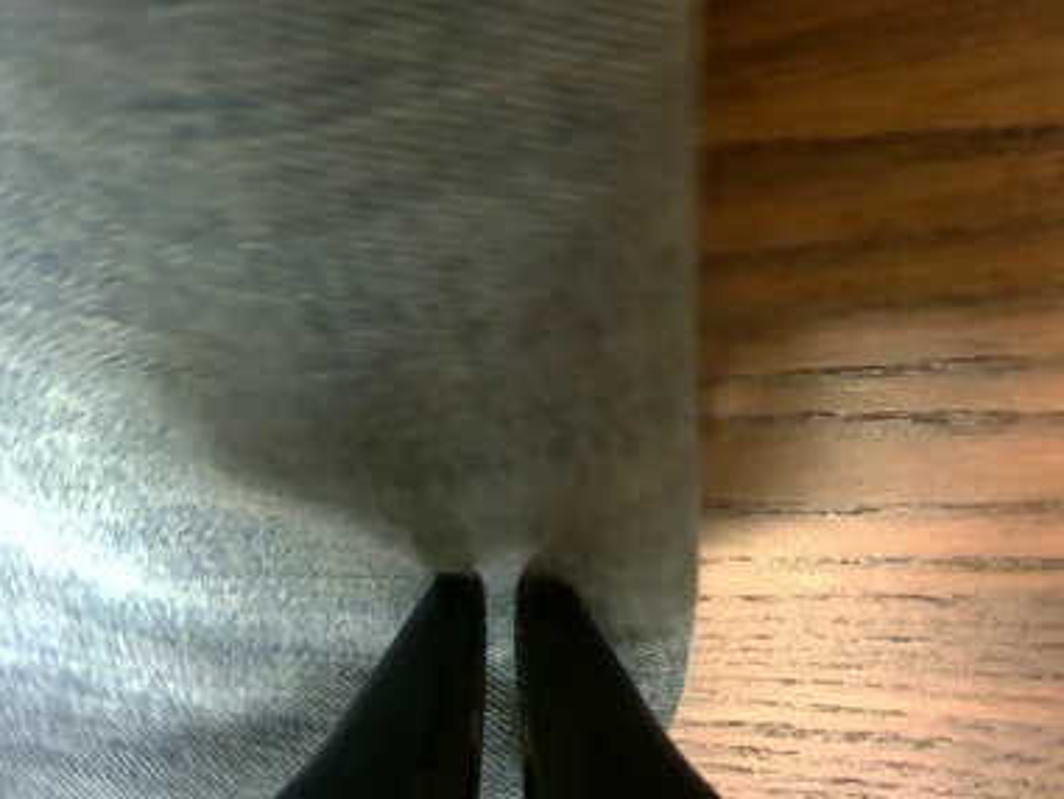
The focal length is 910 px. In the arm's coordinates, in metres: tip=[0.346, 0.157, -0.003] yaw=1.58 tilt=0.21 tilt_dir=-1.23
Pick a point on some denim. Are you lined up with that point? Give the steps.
Denim: at (154, 96)
Where the gripper would land: (504, 589)
Offset right in the picture ~ -0.030 m
Offset up in the picture ~ 0.053 m
Picture right, in the arm's axes = (cos(yaw), sin(yaw)) = (cos(1.58), sin(1.58)) = (-0.009, 1.000)
Picture up, in the arm's axes = (-sin(yaw), cos(yaw)) = (-1.000, -0.009)
Move = offset right * picture right + offset up * picture up = -0.030 * (-0.009, 1.000) + 0.053 * (-1.000, -0.009) = (-0.053, -0.030) m
Goal = tip + move = (0.346, 0.157) + (-0.053, -0.030) = (0.293, 0.127) m
Distance to move = sqrt((-0.053)**2 + (-0.030)**2) = 0.061 m
Lined up (within 0.02 m)? 0.061 >= 0.02, so no
